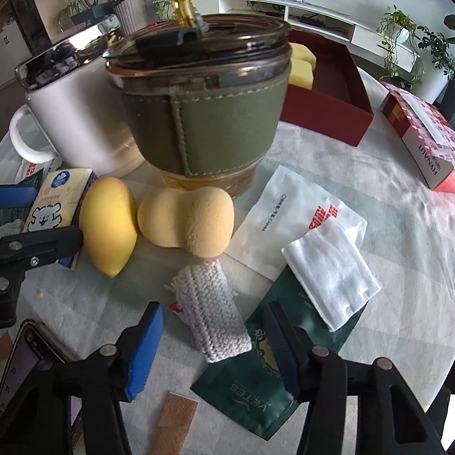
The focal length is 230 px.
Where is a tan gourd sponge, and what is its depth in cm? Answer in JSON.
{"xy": [194, 221], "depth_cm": 11.4}
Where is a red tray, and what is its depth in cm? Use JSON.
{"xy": [336, 109], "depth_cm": 14.7}
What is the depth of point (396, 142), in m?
0.179
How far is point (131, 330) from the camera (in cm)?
9.1
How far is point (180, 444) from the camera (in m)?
0.098
